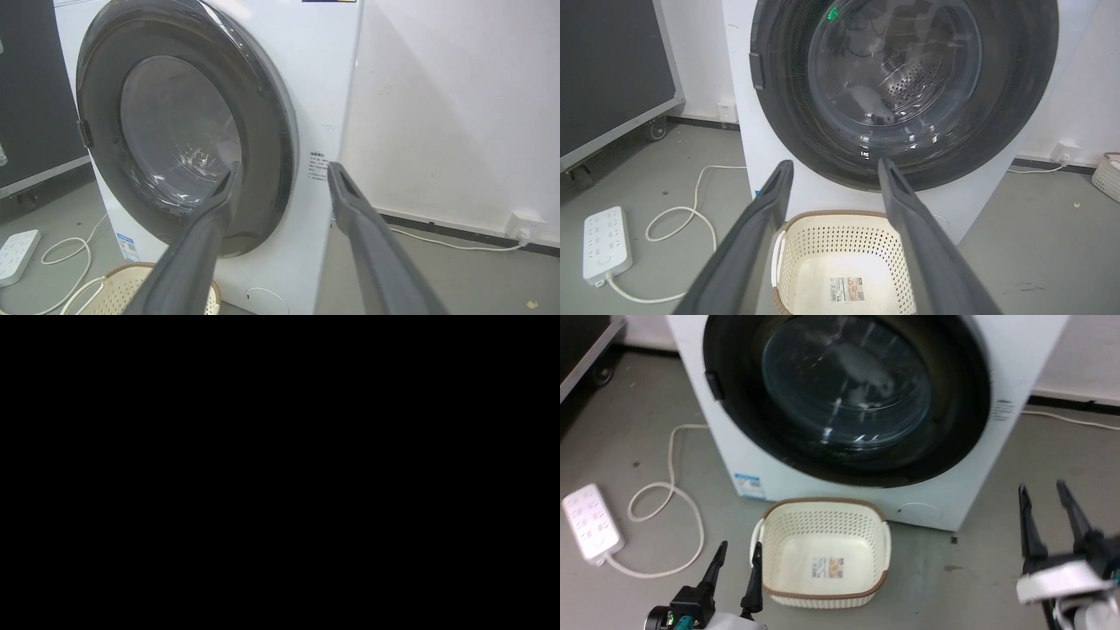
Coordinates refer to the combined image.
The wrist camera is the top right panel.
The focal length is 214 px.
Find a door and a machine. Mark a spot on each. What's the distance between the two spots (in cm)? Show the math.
Door: at (900, 87), depth: about 44.1 cm
Machine: at (835, 163), depth: about 45.9 cm
Offset across the image: about 20.8 cm
Depth offset = 45.9 - 44.1 = 1.8 cm
Straight-line distance = sqrt(offset across the image^2 + depth offset^2) = sqrt(20.8^2 + 1.8^2) = 20.9 cm
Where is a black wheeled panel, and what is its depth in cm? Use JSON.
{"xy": [607, 65], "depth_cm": 69.9}
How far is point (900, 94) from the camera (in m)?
0.45
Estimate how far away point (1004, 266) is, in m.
0.61
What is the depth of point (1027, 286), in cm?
55.7
